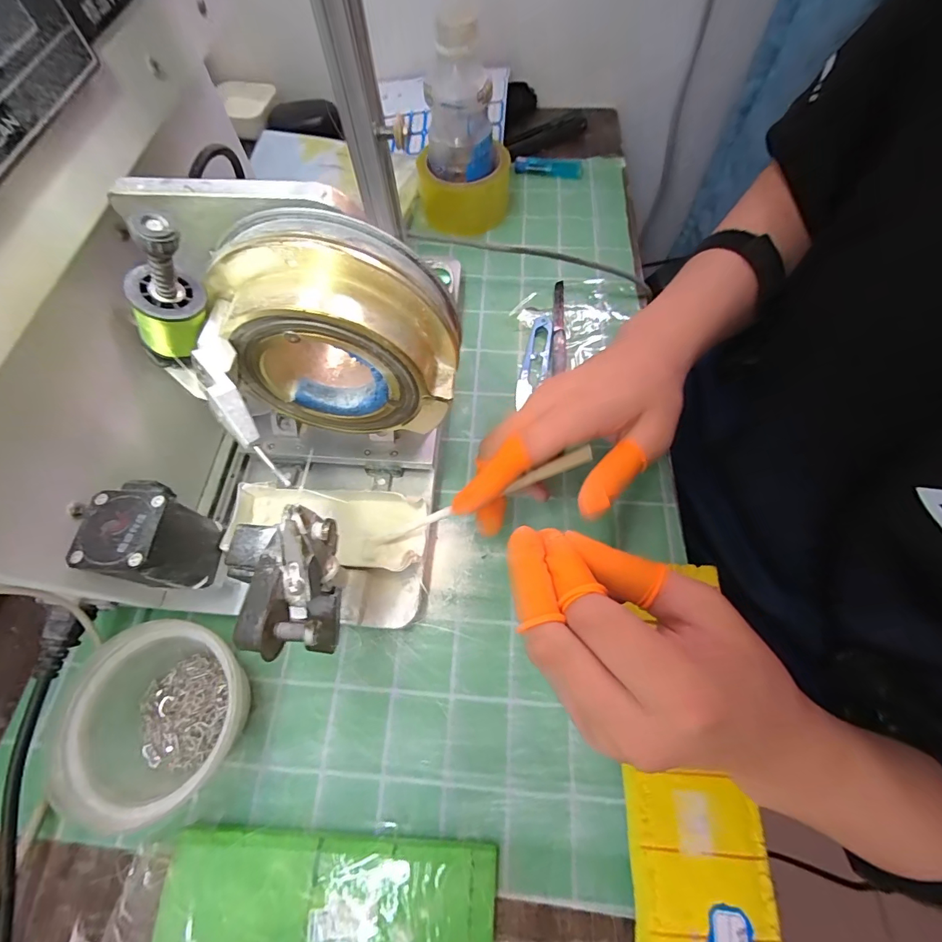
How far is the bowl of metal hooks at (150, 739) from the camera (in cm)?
25.7
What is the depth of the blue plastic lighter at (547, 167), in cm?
50.9
